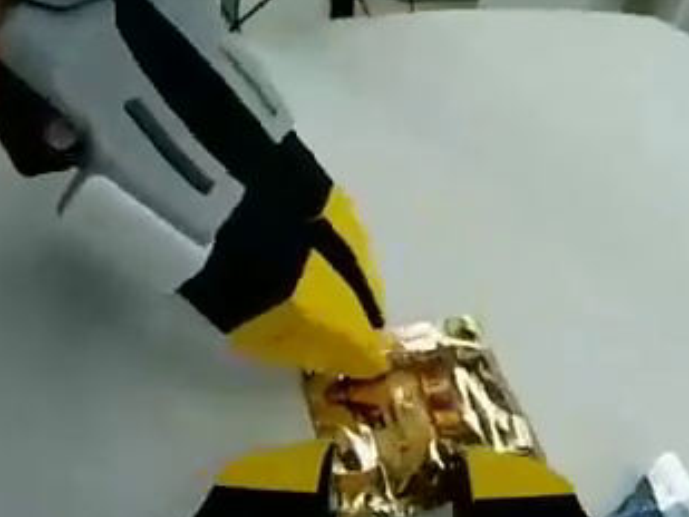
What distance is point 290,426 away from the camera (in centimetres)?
13.3

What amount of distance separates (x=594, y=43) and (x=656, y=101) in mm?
169

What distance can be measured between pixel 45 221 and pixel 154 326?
0.306ft

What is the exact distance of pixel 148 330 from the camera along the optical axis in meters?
0.155

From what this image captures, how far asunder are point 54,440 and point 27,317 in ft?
0.185

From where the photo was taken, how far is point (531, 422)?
13.4cm

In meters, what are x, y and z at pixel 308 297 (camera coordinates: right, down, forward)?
(-0.008, 0.009, 0.111)

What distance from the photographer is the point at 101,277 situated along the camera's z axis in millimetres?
172

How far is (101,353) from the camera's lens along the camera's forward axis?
5.78 inches

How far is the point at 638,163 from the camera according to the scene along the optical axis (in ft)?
0.844

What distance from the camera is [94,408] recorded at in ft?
0.431

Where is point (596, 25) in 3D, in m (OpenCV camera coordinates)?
(0.356, -0.334, 0.547)

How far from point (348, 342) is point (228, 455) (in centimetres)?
5.0

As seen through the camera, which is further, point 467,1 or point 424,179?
point 467,1

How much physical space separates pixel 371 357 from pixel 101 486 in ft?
0.296

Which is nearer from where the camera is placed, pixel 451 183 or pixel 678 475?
pixel 678 475

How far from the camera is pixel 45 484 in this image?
4.34 inches

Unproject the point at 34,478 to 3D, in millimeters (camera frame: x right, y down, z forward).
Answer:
(-97, 68, 111)

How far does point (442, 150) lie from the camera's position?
0.250 metres

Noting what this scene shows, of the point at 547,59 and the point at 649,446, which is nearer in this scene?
the point at 649,446

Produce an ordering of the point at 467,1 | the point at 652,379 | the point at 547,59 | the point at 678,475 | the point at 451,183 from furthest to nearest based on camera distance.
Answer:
the point at 467,1
the point at 547,59
the point at 451,183
the point at 652,379
the point at 678,475

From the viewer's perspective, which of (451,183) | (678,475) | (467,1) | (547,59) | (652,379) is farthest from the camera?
(467,1)

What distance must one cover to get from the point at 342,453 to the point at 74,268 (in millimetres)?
130
